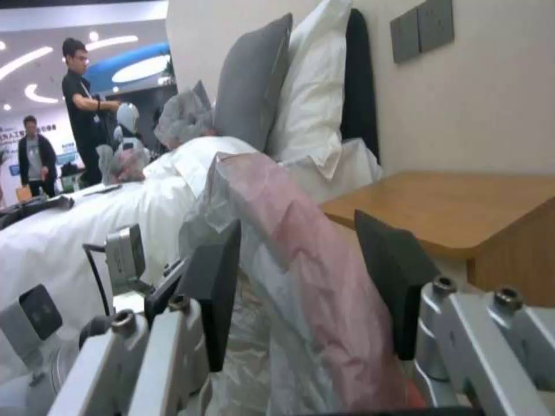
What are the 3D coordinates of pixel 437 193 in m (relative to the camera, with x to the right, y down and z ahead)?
(0.337, -0.027, 0.591)

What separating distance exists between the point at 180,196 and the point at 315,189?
1.199 feet

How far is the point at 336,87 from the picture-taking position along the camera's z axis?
2.780 feet

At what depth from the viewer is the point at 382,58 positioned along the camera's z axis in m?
0.834

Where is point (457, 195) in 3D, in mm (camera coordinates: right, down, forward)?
(353, -21, 551)

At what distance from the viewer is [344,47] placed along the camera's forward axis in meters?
0.838

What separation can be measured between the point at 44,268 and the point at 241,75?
2.002ft

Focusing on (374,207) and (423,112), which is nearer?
(374,207)

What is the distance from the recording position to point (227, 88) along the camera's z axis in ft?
2.918

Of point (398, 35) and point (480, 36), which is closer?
point (480, 36)

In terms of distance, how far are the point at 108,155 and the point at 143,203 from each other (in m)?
0.651

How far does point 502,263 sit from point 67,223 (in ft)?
2.515

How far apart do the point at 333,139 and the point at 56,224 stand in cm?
69.3

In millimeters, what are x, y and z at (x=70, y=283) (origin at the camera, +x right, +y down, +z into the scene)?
(-388, 104, 521)

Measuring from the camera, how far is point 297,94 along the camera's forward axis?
0.859 m

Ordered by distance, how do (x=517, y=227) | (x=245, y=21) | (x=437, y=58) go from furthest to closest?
1. (x=245, y=21)
2. (x=437, y=58)
3. (x=517, y=227)

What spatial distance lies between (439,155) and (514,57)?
0.731 feet

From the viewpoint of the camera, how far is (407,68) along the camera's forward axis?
0.769 m

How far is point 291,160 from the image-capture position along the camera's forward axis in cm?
79.3

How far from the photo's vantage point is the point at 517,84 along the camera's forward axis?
56.0 cm

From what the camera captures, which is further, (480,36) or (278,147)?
(278,147)

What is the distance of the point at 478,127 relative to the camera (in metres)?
0.639

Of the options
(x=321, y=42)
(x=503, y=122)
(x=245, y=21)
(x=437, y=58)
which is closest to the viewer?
(x=503, y=122)
